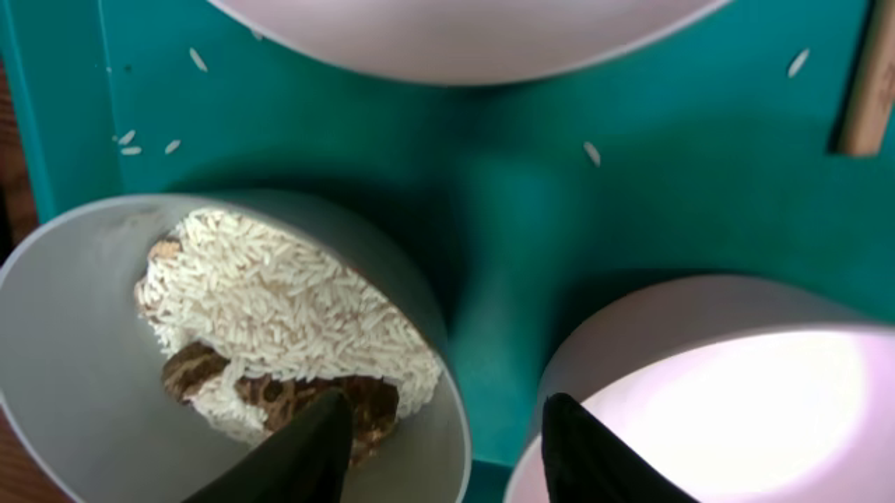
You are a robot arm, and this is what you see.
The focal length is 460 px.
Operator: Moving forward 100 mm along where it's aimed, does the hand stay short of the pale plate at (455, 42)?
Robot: No
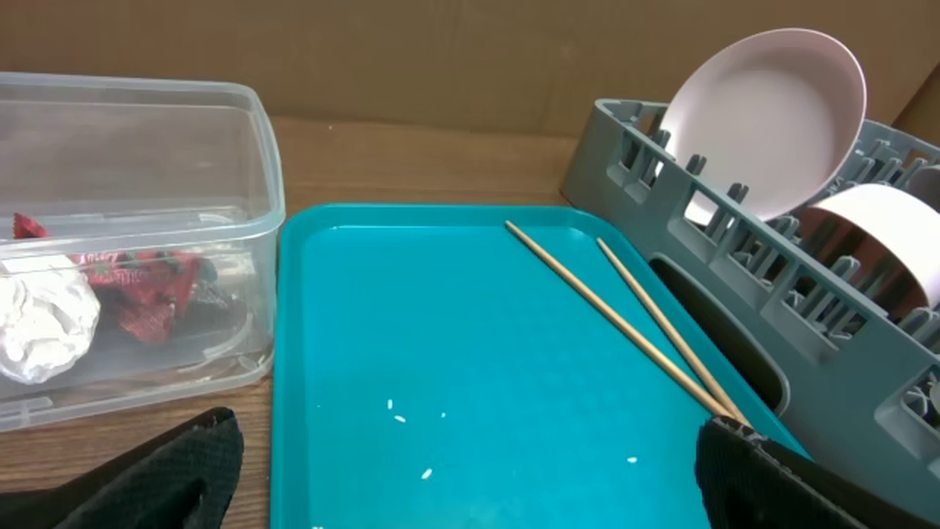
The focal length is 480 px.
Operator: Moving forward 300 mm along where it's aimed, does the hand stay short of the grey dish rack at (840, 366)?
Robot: No
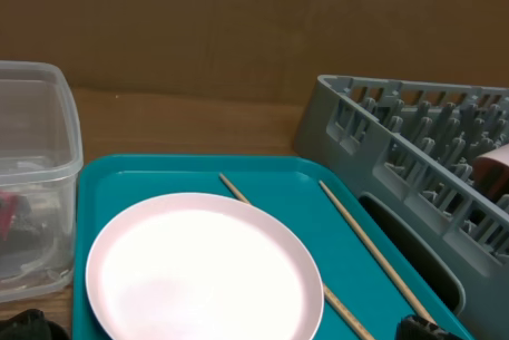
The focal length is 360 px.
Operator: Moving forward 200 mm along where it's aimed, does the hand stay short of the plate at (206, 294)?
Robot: No
